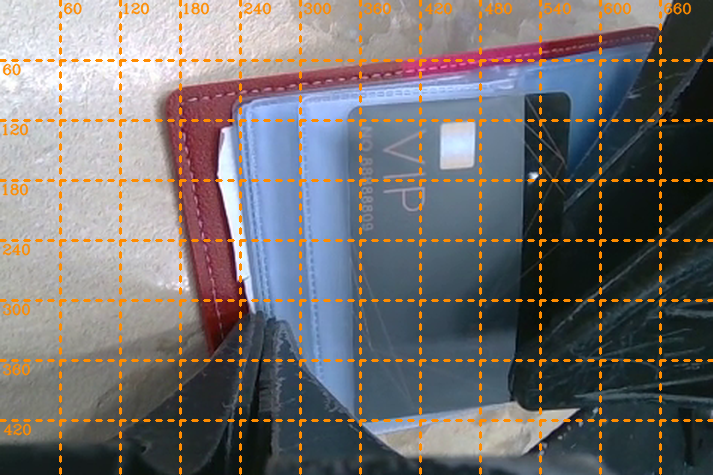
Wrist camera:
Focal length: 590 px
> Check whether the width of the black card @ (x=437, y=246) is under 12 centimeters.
yes
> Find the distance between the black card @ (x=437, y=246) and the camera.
approximately 14.5 centimeters
